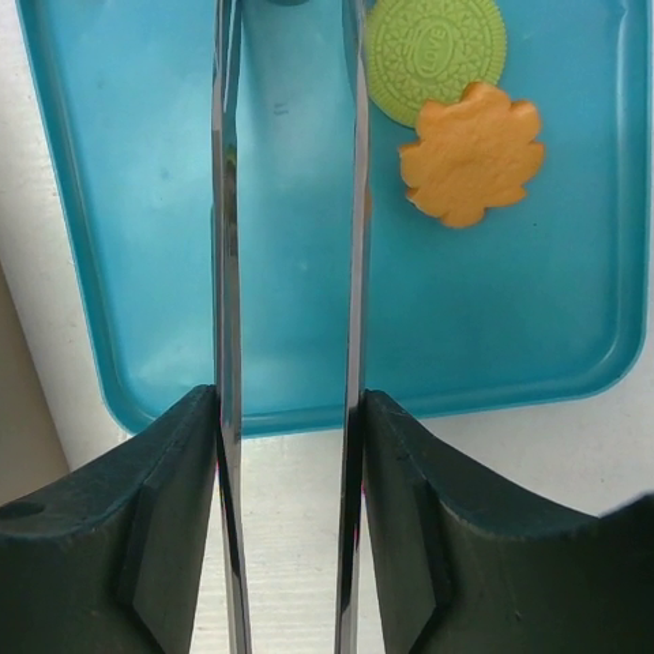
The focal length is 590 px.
### Is the teal plastic tray @ (506, 300) situated within 1.6 inches of the tips of the gripper's fingers, straight-line? Yes or no?
no

### Lateral alignment with the green cookie: which direction should the gripper move?
right

### To head to the teal plastic tray @ (506, 300), should the green cookie move down or up in the image?
down

